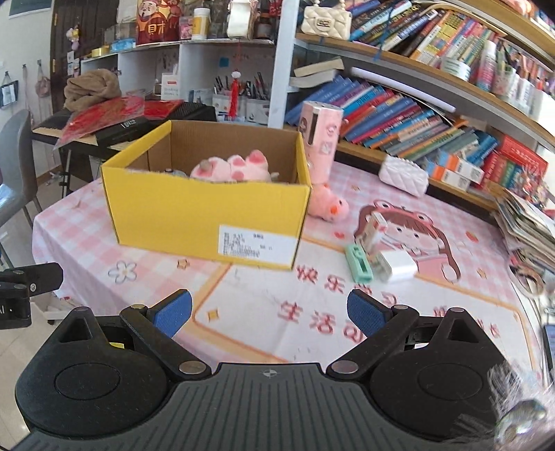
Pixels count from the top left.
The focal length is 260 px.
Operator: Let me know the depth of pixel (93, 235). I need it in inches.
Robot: Roughly 12.5 inches.
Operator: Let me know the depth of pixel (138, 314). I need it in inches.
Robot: Roughly 3.2 inches.
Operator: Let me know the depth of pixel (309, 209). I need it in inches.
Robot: Roughly 16.1 inches.
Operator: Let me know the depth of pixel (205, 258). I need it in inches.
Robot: Roughly 12.3 inches.
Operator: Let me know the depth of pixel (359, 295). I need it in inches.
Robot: Roughly 4.5 inches.
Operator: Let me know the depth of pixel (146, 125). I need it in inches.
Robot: Roughly 24.1 inches.
